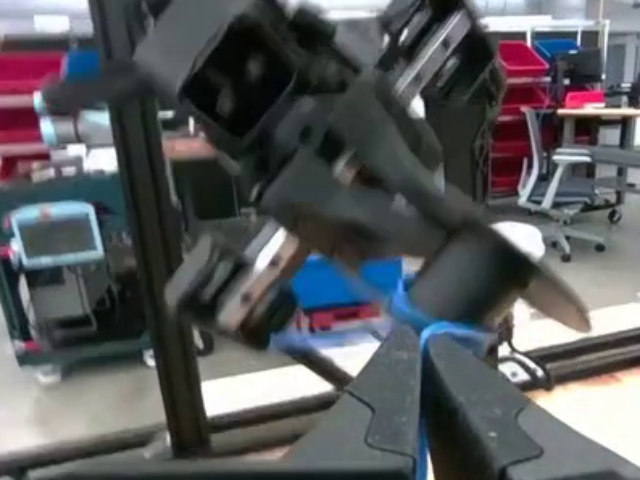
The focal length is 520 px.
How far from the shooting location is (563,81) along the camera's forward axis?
4.155m

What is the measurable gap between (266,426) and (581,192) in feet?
11.211

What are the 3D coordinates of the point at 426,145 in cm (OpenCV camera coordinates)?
(4.2, -3.7, 20.4)

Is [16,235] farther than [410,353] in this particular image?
Yes

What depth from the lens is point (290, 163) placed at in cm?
20.0

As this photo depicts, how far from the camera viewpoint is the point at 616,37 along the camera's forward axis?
176.12 inches

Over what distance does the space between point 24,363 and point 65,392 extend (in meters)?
0.210

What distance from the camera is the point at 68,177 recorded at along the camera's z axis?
2.133 meters

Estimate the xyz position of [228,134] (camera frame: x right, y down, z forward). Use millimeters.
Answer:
(-36, -43, 217)

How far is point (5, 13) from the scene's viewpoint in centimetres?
480.4

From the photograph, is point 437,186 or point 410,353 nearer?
point 410,353

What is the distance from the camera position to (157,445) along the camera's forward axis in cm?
57.6

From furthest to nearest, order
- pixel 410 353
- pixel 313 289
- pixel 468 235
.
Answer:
pixel 313 289, pixel 468 235, pixel 410 353

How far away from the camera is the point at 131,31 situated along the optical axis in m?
0.468

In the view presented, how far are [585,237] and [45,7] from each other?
15.881 ft

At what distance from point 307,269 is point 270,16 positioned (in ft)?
6.032

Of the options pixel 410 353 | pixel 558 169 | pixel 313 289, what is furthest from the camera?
pixel 558 169

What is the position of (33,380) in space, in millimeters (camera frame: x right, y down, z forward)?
(-1236, 614, 2353)

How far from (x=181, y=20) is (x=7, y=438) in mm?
2201

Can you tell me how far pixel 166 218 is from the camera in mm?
515

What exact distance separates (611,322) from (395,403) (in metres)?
0.862

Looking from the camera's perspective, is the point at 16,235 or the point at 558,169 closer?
the point at 16,235

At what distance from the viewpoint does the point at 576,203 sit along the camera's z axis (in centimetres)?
344.3
